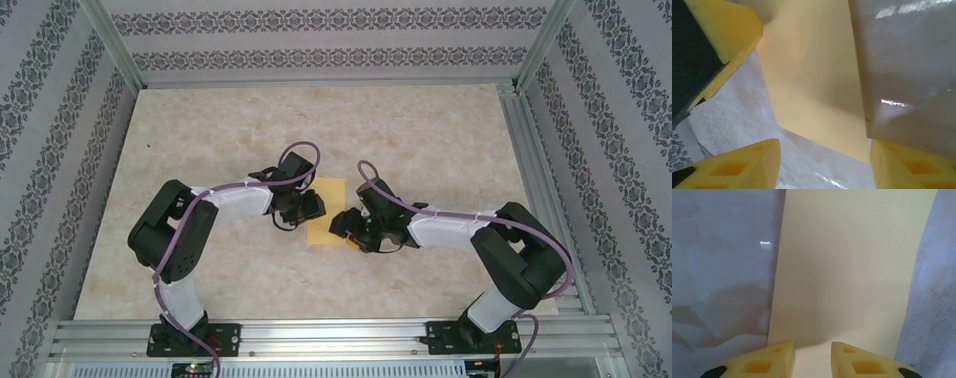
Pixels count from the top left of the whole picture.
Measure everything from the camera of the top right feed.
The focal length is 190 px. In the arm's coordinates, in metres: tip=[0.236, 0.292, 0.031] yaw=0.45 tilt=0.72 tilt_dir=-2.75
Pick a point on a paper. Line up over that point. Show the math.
Paper: at (810, 69)
Spot straight below the gripper: (851, 125)
Offset right in the image ≈ -0.030 m
Offset up in the image ≈ 0.027 m
Image right, in the arm's axes = (cos(yaw), sin(yaw)) = (cos(0.45), sin(0.45)) = (0.900, 0.435)
Image up, in the arm's axes = (-sin(yaw), cos(yaw)) = (-0.435, 0.900)
Move = offset right × image right + offset up × image up = -0.030 × (0.900, 0.435) + 0.027 × (-0.435, 0.900) = (-0.039, 0.011) m
New position = tip + move = (0.236, 0.292) + (-0.039, 0.011) = (0.197, 0.303) m
Length of the move = √((-0.039)² + 0.011²) = 0.041 m
Already lined up (within 0.02 m)? 0.041 ≥ 0.02, so no
